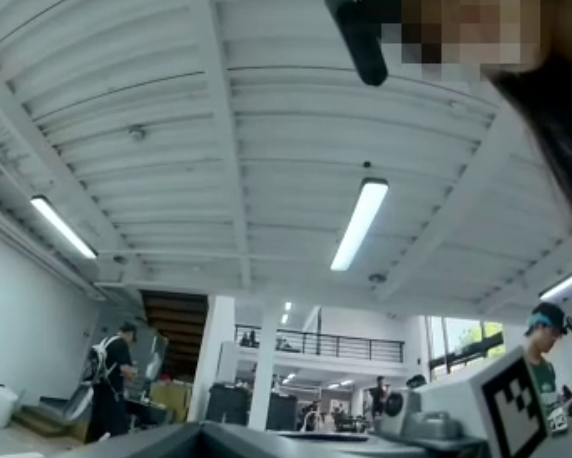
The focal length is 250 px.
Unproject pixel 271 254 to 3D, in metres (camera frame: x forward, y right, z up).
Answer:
(3.165, -0.167, -0.312)

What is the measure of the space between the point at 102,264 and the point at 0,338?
1.962 meters

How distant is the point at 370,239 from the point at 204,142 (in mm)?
1934

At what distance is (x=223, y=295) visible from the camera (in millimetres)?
3608

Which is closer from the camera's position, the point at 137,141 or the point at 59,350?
the point at 137,141

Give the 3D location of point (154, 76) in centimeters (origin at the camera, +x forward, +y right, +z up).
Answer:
(151.0, -77.6, 107.9)

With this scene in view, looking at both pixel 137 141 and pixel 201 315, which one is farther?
pixel 201 315

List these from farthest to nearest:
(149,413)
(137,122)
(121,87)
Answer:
1. (149,413)
2. (137,122)
3. (121,87)

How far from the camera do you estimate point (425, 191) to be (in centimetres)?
230.5

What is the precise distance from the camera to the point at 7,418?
1213 mm

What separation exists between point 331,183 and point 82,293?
15.234ft

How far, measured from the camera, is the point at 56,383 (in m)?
2.539

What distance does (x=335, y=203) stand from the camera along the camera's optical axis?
2479 millimetres

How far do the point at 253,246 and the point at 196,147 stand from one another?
1422mm

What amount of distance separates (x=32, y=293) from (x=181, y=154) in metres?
3.310

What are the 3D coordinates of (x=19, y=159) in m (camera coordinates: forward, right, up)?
(1.725, -2.556, 0.952)

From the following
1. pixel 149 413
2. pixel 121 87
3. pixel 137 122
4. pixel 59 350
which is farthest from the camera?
pixel 59 350

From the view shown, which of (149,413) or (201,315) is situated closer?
(149,413)

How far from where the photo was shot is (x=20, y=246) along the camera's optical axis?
2329 mm

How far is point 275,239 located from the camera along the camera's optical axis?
9.638ft

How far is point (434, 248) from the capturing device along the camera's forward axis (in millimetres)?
2589

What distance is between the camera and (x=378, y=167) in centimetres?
215.4

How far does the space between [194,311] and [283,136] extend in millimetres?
3379
